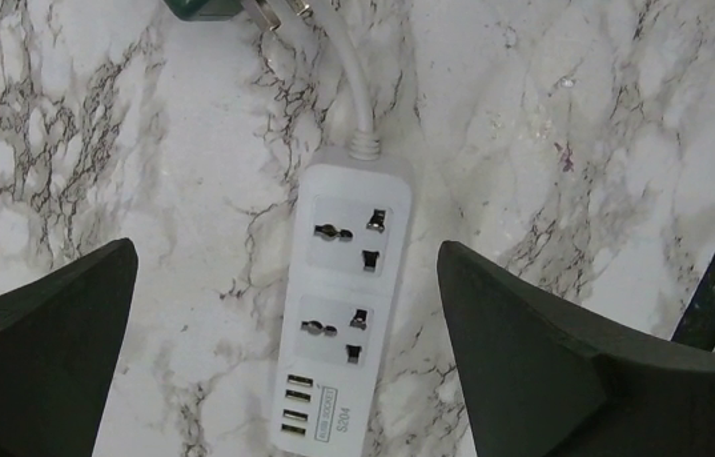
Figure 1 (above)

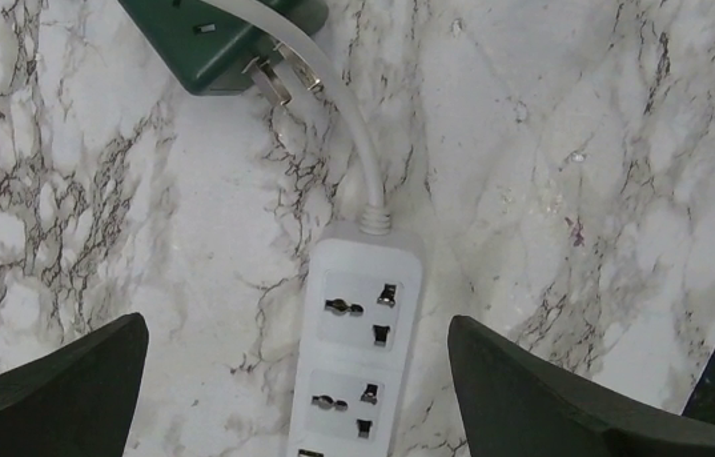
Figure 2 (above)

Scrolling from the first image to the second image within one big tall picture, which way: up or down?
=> up
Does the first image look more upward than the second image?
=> no
